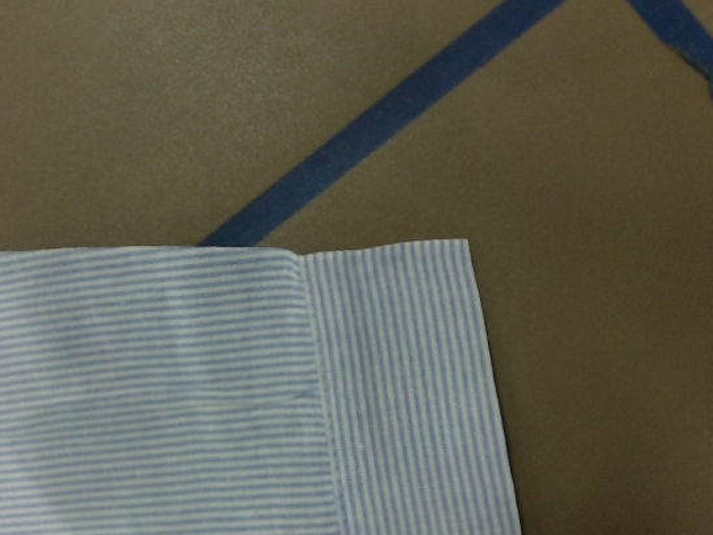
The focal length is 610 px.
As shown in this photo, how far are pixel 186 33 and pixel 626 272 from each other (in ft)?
0.443

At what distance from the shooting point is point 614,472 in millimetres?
153

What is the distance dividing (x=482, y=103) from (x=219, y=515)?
0.422 ft

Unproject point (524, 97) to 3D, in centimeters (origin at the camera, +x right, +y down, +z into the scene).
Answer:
(4.3, -4.4, 16.1)

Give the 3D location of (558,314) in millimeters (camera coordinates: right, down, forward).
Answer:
(51, 12, 157)

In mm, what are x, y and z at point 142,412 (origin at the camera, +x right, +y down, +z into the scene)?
(-58, 39, 163)

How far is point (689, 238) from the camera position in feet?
0.507

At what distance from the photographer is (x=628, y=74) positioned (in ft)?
0.519

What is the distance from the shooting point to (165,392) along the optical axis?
0.162 meters

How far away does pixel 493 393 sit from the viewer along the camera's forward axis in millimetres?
153

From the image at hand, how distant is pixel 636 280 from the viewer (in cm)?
15.5

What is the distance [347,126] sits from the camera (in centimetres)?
16.5

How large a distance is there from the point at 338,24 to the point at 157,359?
4.07 inches

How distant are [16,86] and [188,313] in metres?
0.087

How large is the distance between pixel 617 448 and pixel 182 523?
11.4 cm

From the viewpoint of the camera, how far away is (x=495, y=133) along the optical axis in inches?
6.34

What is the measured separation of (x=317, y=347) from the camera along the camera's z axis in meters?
0.158

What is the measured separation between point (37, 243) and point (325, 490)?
107 mm
